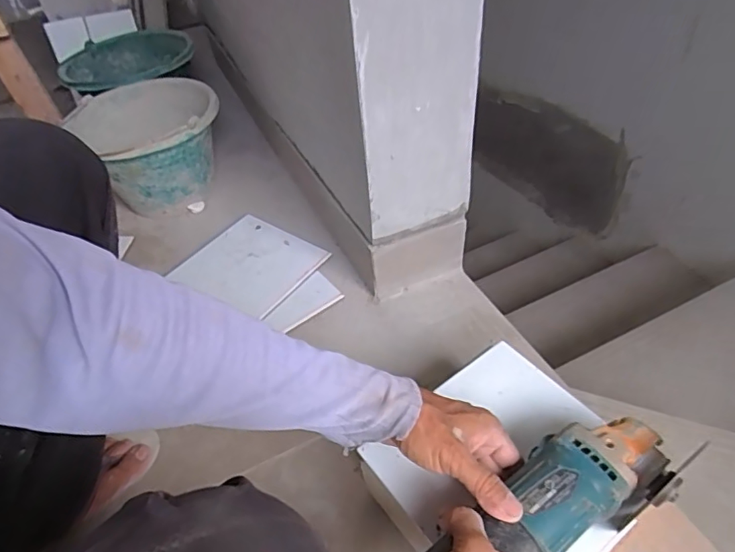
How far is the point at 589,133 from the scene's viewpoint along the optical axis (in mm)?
1578

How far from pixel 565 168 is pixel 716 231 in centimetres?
48.0

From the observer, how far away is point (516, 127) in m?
1.824

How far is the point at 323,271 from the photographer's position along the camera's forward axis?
2.615ft

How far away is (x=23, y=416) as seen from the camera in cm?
31.4

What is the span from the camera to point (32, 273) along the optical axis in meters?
0.284

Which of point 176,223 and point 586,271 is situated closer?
point 176,223

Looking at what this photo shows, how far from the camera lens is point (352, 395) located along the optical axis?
1.240 ft

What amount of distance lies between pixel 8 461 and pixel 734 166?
5.278 feet

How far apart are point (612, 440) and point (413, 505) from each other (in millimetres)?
174

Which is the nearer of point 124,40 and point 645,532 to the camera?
point 645,532

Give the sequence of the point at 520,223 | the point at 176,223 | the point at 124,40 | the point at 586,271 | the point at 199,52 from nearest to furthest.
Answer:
the point at 176,223 < the point at 124,40 < the point at 199,52 < the point at 586,271 < the point at 520,223

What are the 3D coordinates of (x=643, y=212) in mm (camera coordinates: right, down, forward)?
(837, -192, 1574)

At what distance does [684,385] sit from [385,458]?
2.488 ft

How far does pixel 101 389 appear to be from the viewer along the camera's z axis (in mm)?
328

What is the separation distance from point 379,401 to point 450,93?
357 mm

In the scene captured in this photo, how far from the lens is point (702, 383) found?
3.160ft

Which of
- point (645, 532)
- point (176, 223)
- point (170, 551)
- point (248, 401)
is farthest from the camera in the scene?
point (176, 223)

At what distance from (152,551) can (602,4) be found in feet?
5.231

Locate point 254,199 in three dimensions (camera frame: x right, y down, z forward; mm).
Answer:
(-208, -141, 944)

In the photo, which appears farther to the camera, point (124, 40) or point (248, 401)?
point (124, 40)

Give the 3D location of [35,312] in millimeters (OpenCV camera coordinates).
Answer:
(-187, 21, 286)

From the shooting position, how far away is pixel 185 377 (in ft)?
1.119
